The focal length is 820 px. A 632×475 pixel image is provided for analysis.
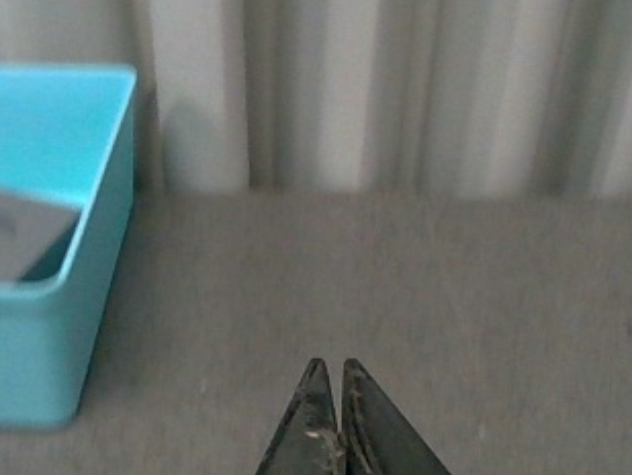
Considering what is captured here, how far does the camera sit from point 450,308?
0.522 m

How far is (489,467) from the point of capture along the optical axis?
1.383 feet

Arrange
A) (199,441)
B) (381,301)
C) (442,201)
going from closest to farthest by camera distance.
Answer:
(199,441), (381,301), (442,201)

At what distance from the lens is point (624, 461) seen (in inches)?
16.97

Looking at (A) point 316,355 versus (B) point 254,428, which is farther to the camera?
(A) point 316,355

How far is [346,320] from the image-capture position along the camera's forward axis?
50.7 centimetres

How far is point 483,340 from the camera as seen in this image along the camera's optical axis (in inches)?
19.63

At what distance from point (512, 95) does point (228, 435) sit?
329mm

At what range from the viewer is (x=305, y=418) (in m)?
0.086

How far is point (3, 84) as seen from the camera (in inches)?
21.59

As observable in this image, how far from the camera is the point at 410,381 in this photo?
467mm

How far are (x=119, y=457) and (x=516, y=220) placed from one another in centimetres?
33.9

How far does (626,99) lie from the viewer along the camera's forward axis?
611 mm

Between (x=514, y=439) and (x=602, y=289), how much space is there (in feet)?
0.508

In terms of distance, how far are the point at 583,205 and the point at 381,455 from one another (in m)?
0.584

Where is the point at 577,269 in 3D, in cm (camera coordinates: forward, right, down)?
(56.3, 17.4, 2.1)

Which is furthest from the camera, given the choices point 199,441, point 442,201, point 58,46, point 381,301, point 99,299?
point 442,201

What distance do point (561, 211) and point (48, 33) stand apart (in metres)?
0.398

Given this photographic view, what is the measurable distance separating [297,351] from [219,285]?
7.8 cm

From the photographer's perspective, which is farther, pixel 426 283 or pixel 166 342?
pixel 426 283

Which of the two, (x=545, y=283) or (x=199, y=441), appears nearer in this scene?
(x=199, y=441)

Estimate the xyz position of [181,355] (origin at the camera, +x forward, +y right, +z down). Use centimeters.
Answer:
(47.2, -7.9, 6.8)

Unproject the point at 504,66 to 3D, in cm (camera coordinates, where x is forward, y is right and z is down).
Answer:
(59.1, 13.4, -12.3)
